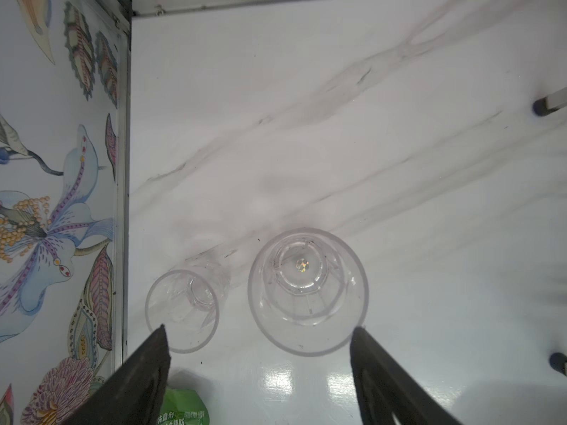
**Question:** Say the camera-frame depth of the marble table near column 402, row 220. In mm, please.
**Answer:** approximately 261 mm

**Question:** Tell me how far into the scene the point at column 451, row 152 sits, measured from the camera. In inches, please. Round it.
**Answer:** approximately 10 in

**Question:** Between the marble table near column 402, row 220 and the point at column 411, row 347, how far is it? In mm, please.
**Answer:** approximately 120 mm

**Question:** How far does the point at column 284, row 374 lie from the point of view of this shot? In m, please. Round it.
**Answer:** approximately 0.26 m

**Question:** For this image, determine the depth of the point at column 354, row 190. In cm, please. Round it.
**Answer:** approximately 26 cm

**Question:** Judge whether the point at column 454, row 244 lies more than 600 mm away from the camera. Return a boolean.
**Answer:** false

